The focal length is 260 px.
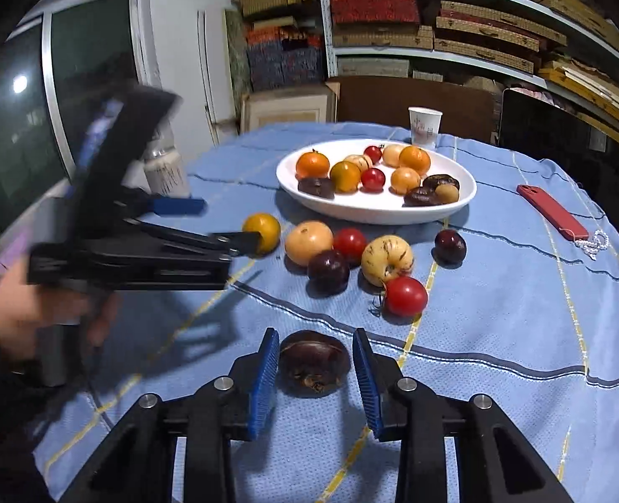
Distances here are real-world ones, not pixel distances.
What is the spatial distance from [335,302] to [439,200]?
0.528ft

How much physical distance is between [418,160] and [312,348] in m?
0.301

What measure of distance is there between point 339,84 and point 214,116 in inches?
30.39

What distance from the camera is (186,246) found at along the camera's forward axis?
0.131 m

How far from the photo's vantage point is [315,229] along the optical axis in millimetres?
217

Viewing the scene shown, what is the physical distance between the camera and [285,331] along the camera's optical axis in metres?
0.175

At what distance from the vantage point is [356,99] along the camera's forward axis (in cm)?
119.2

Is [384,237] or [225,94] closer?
[384,237]

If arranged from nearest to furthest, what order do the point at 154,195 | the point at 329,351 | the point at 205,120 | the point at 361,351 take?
the point at 361,351 < the point at 329,351 < the point at 154,195 < the point at 205,120

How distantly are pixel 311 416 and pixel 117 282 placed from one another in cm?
12.5

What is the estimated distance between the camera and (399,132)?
572 millimetres

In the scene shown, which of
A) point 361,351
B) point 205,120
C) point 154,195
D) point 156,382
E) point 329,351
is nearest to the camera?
point 361,351

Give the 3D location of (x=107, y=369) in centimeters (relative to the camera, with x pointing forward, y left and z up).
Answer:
(14.9, 17.1, -9.4)

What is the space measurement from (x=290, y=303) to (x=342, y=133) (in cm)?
51.9

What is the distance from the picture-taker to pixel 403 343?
0.156 meters

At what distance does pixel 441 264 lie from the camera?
210 mm

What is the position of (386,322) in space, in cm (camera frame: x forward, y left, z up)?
(17.1, -5.4, -5.0)

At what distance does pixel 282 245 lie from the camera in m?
0.253

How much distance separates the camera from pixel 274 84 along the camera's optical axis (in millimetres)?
1421

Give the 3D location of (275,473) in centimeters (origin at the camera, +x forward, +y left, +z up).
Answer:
(9.8, 1.9, -11.6)

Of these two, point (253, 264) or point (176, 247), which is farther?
point (253, 264)

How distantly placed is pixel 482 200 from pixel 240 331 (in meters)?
0.342

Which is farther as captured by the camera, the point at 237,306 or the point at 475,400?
the point at 237,306
